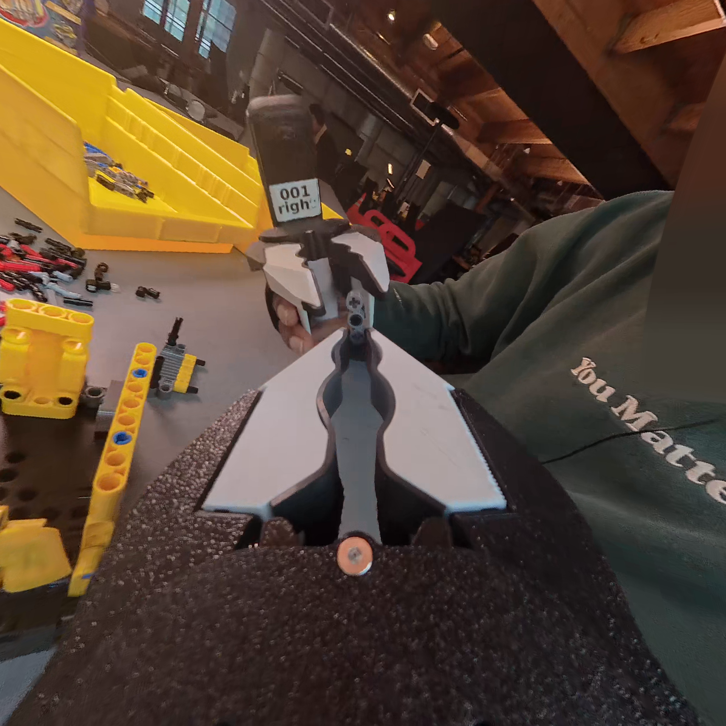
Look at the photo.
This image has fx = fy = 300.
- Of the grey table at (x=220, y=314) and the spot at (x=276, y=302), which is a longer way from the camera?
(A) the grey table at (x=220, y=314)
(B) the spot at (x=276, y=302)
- A
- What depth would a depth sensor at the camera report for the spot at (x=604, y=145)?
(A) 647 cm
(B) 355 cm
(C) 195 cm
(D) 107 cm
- B
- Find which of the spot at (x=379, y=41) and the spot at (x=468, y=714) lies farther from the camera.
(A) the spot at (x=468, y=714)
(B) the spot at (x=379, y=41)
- B
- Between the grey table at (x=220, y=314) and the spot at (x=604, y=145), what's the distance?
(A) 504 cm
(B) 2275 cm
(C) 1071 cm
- A
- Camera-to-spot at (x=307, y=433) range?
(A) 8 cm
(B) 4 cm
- A
